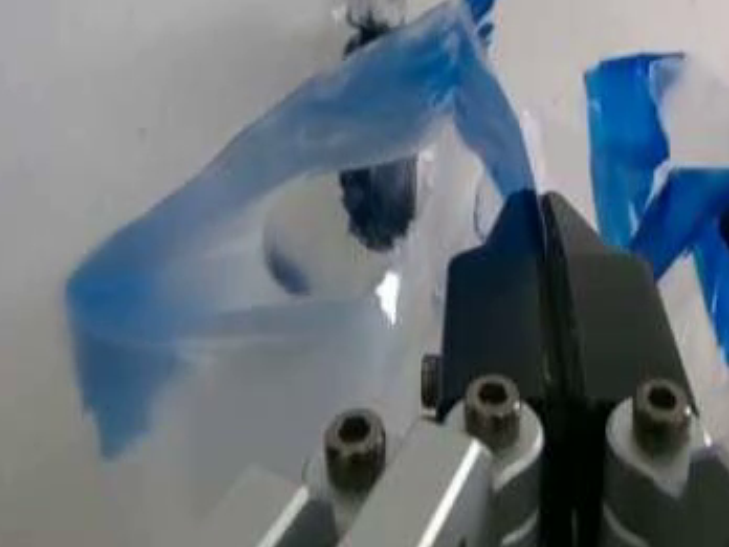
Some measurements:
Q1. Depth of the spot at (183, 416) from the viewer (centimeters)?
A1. Roughly 44.7 cm

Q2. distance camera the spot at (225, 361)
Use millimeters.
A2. Roughly 437 mm

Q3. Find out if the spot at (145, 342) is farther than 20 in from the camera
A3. No

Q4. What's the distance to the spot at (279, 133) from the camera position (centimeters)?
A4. Roughly 41.4 cm

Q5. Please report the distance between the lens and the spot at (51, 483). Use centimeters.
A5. Roughly 44.5 cm

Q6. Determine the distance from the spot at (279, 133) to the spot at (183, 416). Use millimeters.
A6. Roughly 146 mm

